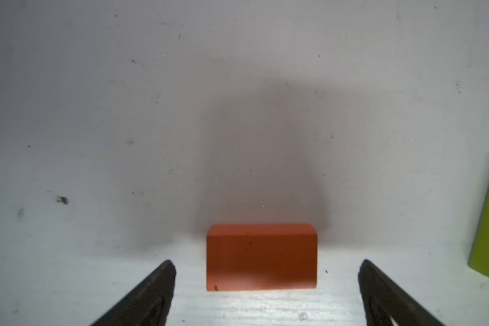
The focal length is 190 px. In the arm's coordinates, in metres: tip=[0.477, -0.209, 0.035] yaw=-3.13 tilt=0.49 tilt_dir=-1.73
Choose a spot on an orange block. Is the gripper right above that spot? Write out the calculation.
Orange block: pixel (261, 257)
Where the gripper would land: (264, 263)
Error right in the image ≈ -0.002 m
Error up in the image ≈ 0.003 m
Image right, in the arm's axes = (cos(yaw), sin(yaw)) = (cos(-3.13), sin(-3.13)) = (-1.000, -0.012)
Image up, in the arm's axes = (-sin(yaw), cos(yaw)) = (0.012, -1.000)
Move = error right × image right + error up × image up = -0.002 × (-1.000, -0.012) + 0.003 × (0.012, -1.000) = (0.002, -0.003) m
Goal = tip + move = (0.477, -0.209) + (0.002, -0.003) = (0.479, -0.212) m
Length of the move = √(0.002² + (-0.003)²) = 0.004 m
Lined up (within 0.02 m)? 0.004 < 0.02, so yes
